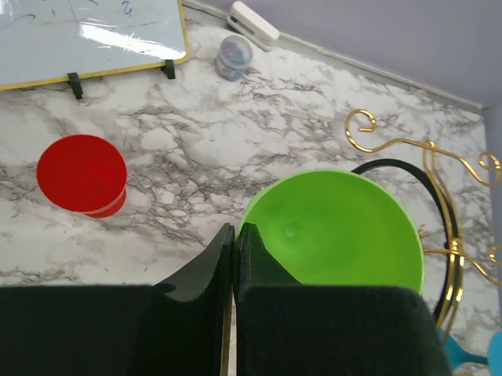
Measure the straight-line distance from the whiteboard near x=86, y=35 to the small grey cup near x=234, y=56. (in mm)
227mm
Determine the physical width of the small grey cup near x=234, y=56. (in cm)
5.6cm
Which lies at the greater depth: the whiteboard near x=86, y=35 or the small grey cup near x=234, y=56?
the small grey cup
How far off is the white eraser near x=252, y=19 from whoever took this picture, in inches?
22.8in
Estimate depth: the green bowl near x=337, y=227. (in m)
0.180m
